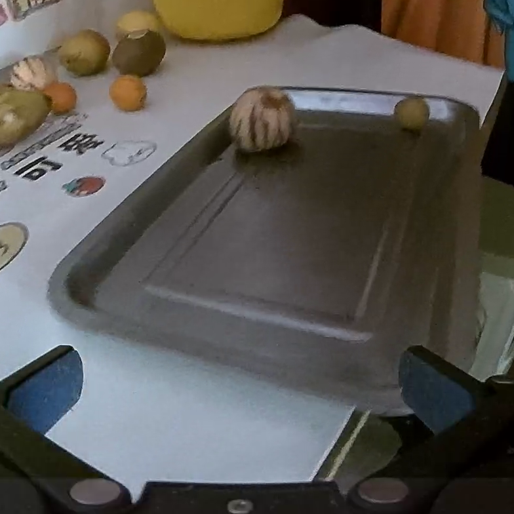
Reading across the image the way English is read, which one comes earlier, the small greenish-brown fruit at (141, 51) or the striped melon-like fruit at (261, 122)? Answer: The small greenish-brown fruit
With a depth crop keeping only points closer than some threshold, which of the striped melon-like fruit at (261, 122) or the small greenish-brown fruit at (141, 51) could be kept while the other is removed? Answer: The striped melon-like fruit
